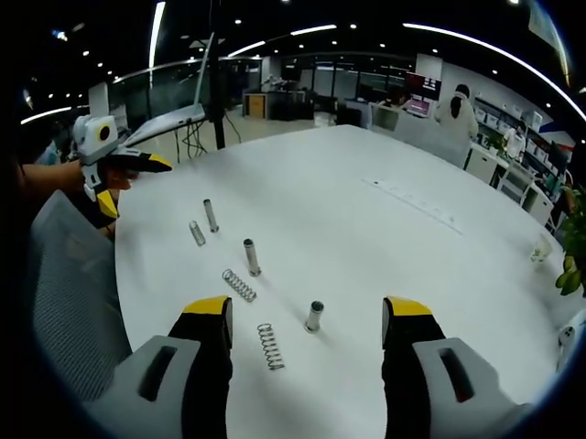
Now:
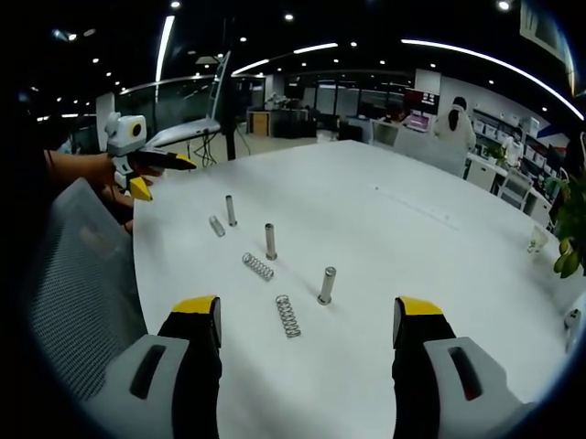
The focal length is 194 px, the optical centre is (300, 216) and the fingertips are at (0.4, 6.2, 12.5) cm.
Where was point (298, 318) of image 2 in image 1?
[282, 349]
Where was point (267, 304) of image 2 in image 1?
[249, 330]
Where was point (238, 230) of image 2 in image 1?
[220, 237]
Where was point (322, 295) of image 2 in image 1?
[309, 323]
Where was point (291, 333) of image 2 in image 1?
[275, 365]
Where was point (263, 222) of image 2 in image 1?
[243, 235]
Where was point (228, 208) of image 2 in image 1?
[207, 213]
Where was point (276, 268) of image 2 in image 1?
[259, 287]
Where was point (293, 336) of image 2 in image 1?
[276, 368]
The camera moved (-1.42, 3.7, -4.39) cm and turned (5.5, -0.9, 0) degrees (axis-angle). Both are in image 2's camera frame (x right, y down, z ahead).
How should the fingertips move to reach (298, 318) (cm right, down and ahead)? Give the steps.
In image 1: (282, 349)
Lens distortion: too large to triangulate
Estimated depth ~ 19.9 cm
Right of the camera ~ -0.2 cm
Down from the camera ~ 11.7 cm
Offset = (right, down, depth) - fingertips = (-0.2, 11.7, 19.9) - (0.4, 6.2, 12.5) = (-0.6, 5.5, 7.4) cm
Would closing now pinch that exact spot? no
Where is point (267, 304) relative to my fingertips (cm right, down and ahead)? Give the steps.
In image 1: (249, 330)
Lens distortion: too large to triangulate
Estimated depth ~ 21.4 cm
Right of the camera ~ -3.9 cm
Down from the camera ~ 10.6 cm
Offset = (right, down, depth) - fingertips = (-3.9, 10.6, 21.4) - (0.4, 6.2, 12.5) = (-4.3, 4.4, 8.9) cm
Would closing now pinch that exact spot? no
